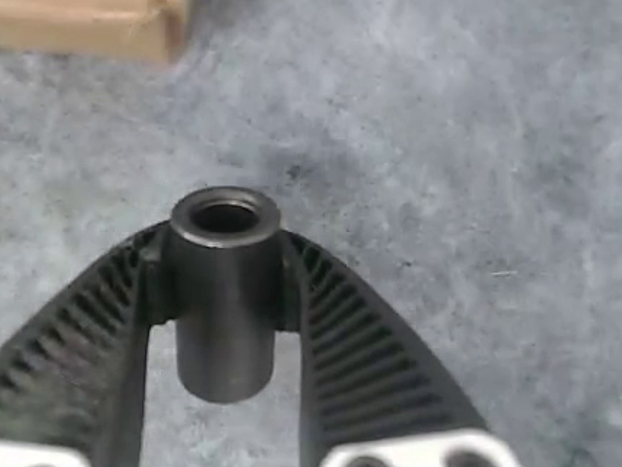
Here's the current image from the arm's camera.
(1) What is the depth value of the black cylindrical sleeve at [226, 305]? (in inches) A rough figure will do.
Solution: Depth: 4 inches.
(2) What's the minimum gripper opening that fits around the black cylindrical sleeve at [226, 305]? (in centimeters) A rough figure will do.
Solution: 2 centimeters
